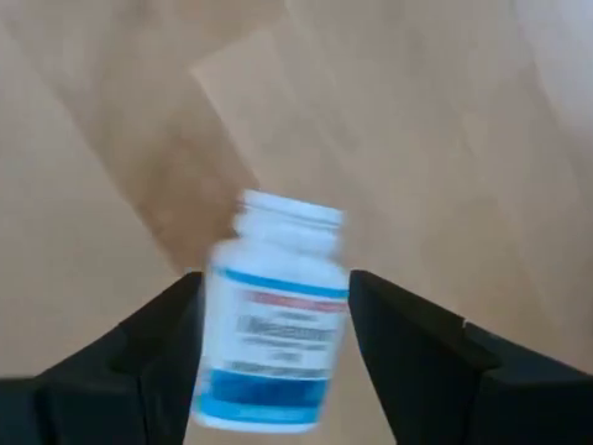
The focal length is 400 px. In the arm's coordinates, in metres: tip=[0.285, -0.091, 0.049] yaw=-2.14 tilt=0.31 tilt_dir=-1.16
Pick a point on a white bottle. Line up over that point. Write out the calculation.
White bottle: at (274, 278)
Where the gripper would land: (257, 270)
Offset right in the image ≈ 0.006 m
Offset up in the image ≈ -0.003 m
Image right, in the arm's axes = (cos(yaw), sin(yaw)) = (cos(-2.14), sin(-2.14)) = (-0.539, -0.842)
Image up, in the arm's axes = (-sin(yaw), cos(yaw)) = (0.842, -0.539)
Move = offset right · image right + offset up · image up = 0.006 · (-0.539, -0.842) + (-0.003) · (0.842, -0.539) = (-0.006, -0.003) m
Target = tip + move = (0.285, -0.091) + (-0.006, -0.003) = (0.279, -0.094) m
Distance to move = √((-0.006)² + (-0.003)²) = 0.007 m
Lined up before the move (within 0.02 m)? 0.007 < 0.02, so yes
